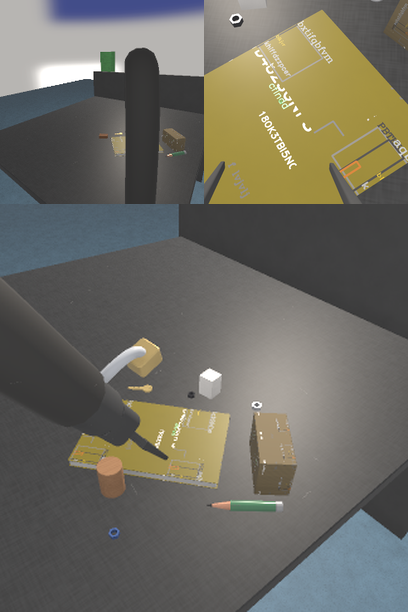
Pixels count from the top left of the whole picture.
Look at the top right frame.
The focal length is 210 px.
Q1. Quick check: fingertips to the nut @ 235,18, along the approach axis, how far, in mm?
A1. 113 millimeters.

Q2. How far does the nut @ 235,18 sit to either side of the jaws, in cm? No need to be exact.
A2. Left by 5 centimeters.

